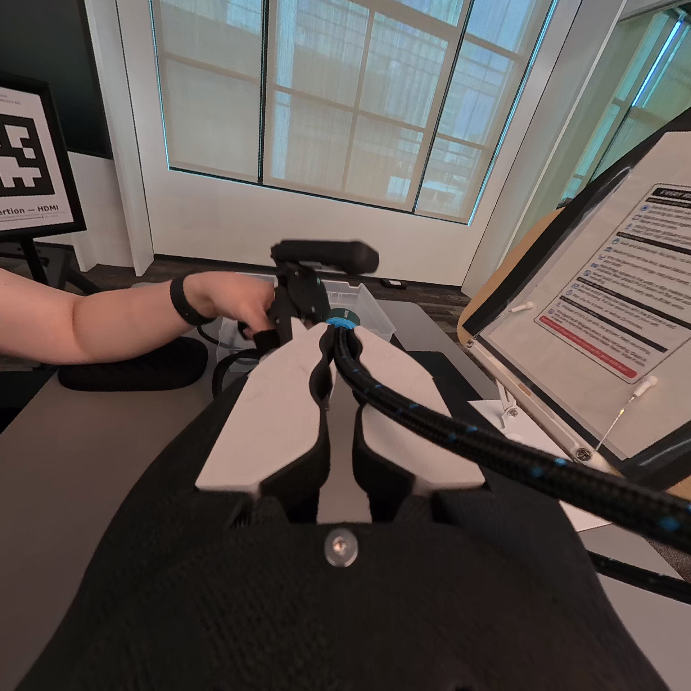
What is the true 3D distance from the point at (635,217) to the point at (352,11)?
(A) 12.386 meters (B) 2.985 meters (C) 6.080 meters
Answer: (B)
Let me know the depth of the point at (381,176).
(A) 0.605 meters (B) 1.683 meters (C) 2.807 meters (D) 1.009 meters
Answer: (C)
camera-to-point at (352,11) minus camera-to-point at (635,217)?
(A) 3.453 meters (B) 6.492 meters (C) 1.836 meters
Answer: (C)
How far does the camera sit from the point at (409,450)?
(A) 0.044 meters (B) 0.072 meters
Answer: (B)
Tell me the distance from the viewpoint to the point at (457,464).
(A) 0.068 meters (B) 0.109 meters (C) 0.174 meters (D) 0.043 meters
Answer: (A)
